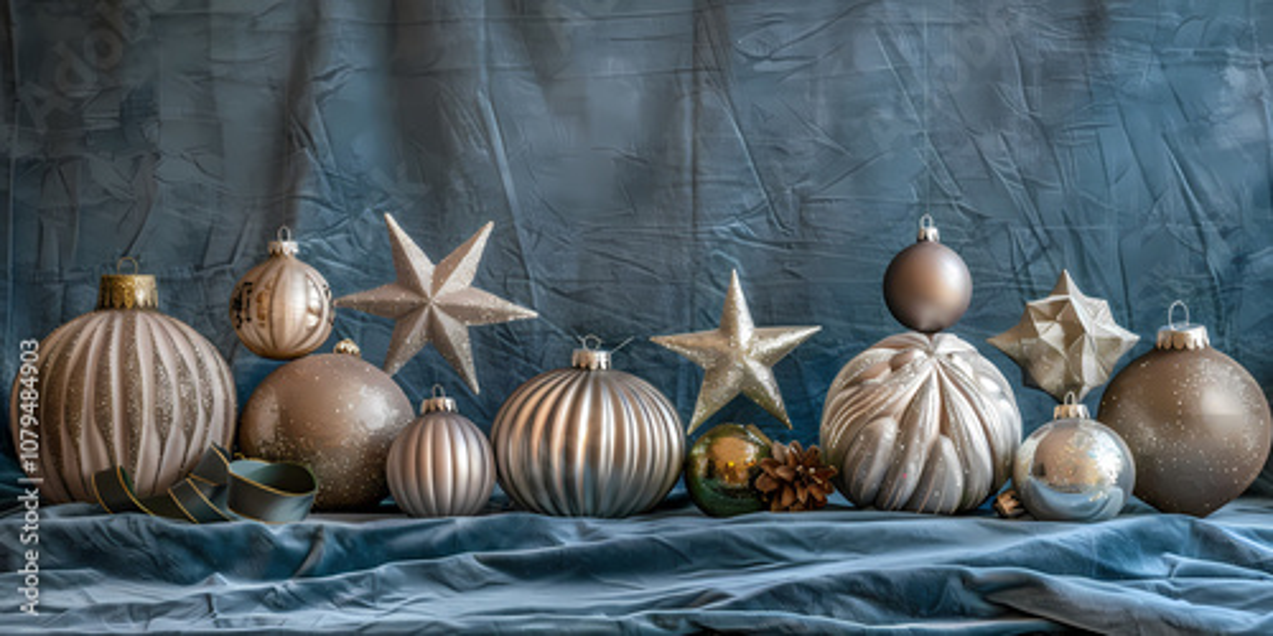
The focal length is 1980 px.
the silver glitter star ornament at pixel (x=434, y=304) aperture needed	4 inches
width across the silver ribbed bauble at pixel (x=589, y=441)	4 inches
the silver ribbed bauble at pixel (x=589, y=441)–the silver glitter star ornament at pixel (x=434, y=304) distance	5 inches
